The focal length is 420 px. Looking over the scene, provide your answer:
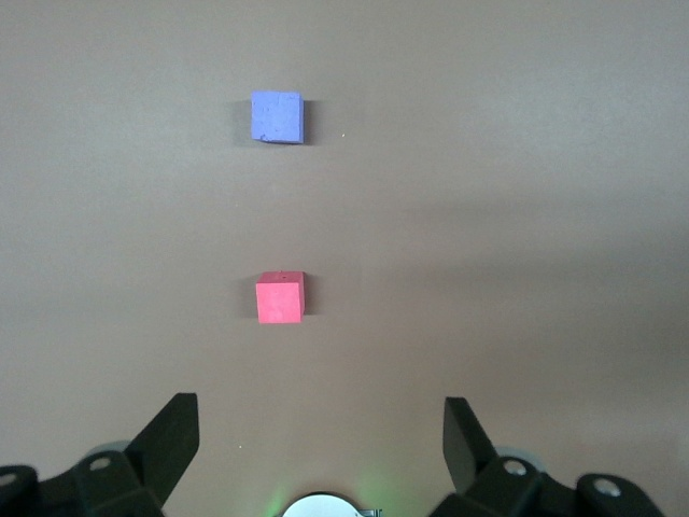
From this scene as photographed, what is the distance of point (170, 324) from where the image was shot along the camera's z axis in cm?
64.7

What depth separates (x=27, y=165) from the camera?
588 mm

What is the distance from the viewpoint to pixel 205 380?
670 mm

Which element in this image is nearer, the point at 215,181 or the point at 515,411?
the point at 215,181

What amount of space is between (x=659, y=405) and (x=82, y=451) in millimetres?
971

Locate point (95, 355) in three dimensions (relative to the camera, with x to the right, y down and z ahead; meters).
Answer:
(-0.401, 0.147, 0.657)

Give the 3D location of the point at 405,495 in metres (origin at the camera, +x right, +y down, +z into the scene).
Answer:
(0.100, 0.408, 0.726)

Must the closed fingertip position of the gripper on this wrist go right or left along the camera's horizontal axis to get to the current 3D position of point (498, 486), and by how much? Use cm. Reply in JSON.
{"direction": "right", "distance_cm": 4.6}

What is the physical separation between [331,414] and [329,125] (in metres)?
0.45

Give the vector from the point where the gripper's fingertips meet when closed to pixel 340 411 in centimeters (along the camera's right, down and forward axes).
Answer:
(-0.2, 18.3, 52.2)

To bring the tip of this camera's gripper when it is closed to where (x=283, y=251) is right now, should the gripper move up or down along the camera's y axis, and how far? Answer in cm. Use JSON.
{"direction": "up", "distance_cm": 8.0}

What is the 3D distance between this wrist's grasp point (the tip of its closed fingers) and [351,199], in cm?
47.1

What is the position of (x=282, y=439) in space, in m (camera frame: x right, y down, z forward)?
(-0.109, 0.296, 0.697)

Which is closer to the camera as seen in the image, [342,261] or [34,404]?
[342,261]

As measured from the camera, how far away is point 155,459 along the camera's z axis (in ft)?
0.39

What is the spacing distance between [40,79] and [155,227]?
0.24m

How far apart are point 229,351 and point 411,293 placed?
300 mm

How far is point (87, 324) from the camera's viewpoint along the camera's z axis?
0.65m

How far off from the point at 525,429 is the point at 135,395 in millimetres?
650

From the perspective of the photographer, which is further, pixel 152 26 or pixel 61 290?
pixel 61 290

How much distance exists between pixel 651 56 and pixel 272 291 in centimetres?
61.4

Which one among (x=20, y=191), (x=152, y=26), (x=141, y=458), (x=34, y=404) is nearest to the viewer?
(x=141, y=458)

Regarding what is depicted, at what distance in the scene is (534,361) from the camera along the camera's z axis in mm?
671

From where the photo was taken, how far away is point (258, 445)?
0.70m

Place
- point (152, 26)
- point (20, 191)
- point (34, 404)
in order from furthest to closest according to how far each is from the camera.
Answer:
1. point (34, 404)
2. point (20, 191)
3. point (152, 26)

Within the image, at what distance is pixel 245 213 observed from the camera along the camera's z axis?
61.1 cm

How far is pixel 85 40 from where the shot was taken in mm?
553
